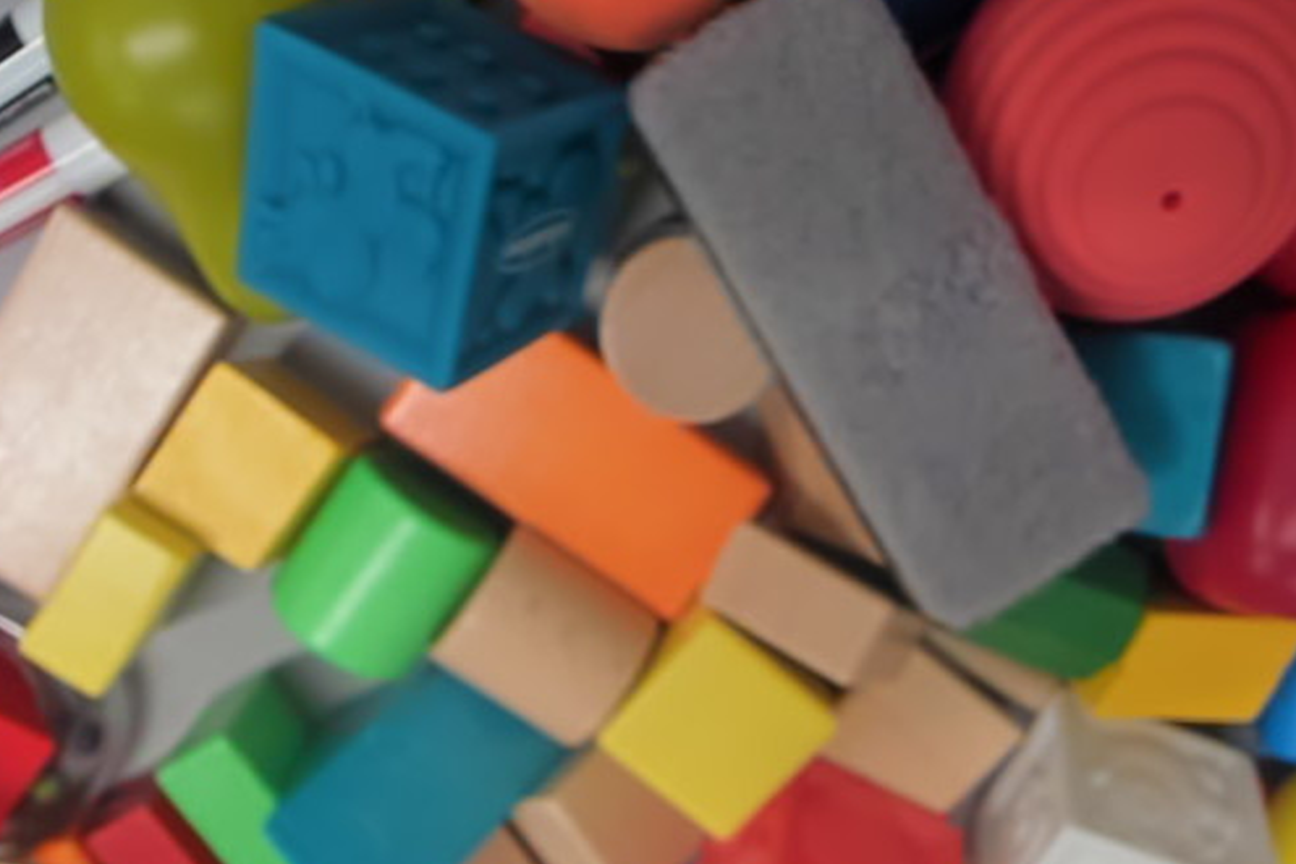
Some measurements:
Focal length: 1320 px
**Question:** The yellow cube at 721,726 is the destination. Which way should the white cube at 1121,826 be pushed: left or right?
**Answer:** left

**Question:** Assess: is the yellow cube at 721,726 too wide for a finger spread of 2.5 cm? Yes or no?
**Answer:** yes

